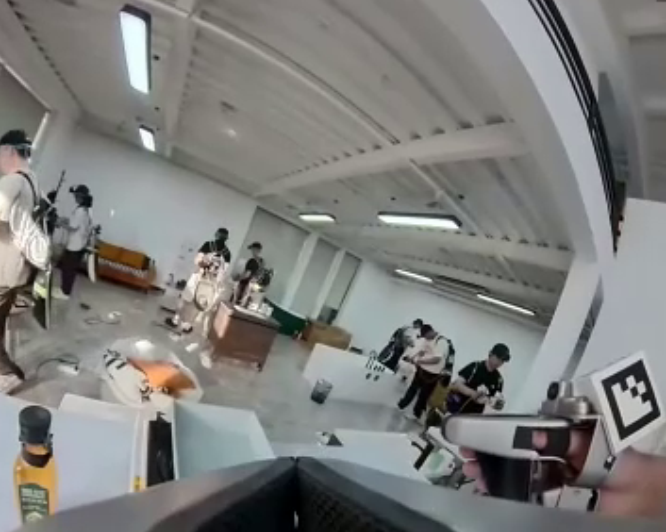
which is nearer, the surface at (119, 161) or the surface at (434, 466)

That would be the surface at (434, 466).

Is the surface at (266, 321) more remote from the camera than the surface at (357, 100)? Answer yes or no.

Yes

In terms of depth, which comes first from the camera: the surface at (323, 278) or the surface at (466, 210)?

The surface at (466, 210) is nearer the lens.

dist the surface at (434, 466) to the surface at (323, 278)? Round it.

14 ft or so.

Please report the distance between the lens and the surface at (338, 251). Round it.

It's about 18 ft away.

